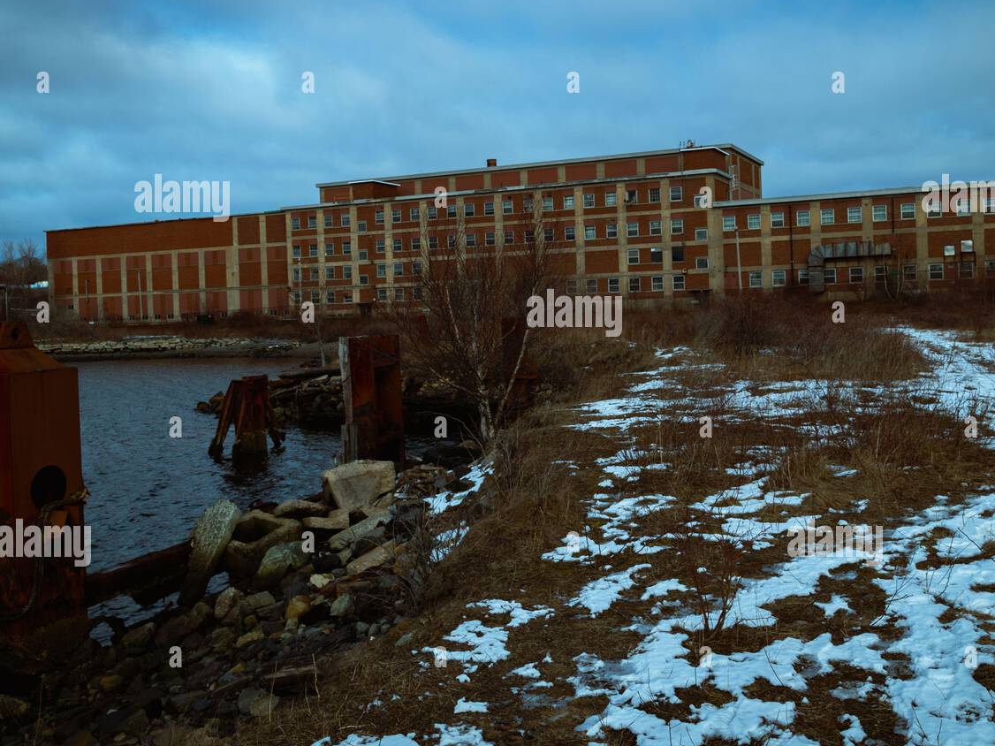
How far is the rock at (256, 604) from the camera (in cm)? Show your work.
Endpoints: (240, 607), (274, 598)
Actual size ≈ 36.5 cm
Apparent size = √((274 − 240)² + (607 − 598)²) = 35 px
Focal length ≈ 740 px
Distance from the camera = focal length × actual size / apparent size = 740 × 36.5 / 35 = 771.7 cm
